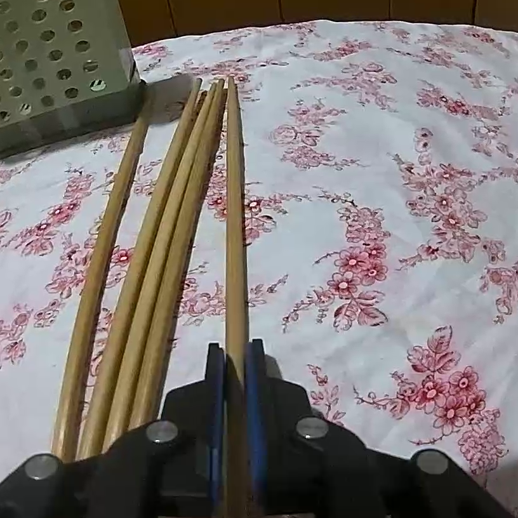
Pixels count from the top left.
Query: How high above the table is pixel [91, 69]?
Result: roughly 43 mm
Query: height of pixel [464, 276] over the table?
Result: roughly 0 mm
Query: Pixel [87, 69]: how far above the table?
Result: roughly 44 mm
